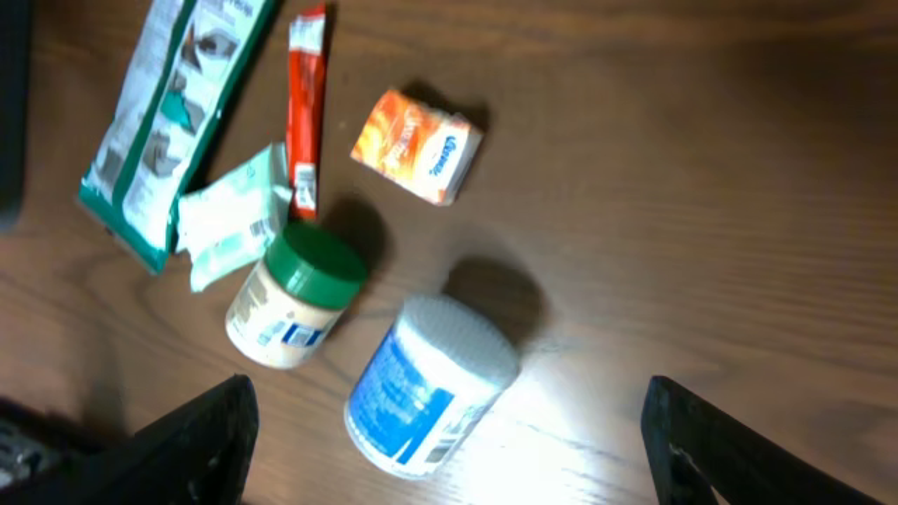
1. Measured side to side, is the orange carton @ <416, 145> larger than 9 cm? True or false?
false
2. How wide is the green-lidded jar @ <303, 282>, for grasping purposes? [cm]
around 6.2 cm
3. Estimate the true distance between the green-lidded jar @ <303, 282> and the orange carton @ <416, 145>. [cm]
around 11.0 cm
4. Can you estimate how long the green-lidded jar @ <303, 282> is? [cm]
around 9.7 cm
